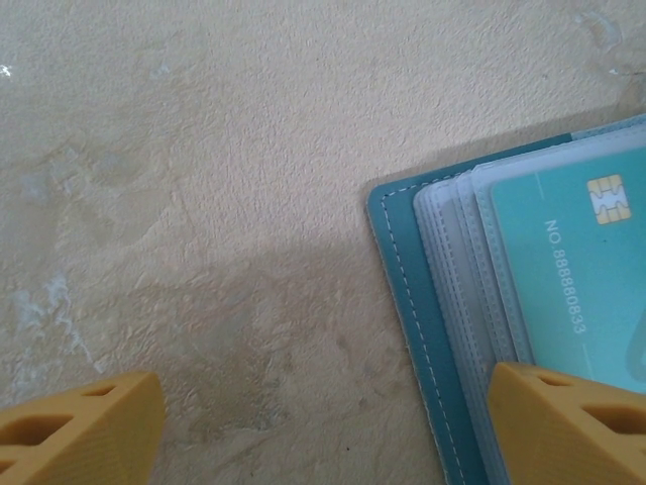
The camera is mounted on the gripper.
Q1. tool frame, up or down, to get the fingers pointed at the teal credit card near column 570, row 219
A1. Up.

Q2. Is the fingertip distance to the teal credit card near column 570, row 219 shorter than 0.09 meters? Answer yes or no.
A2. Yes.

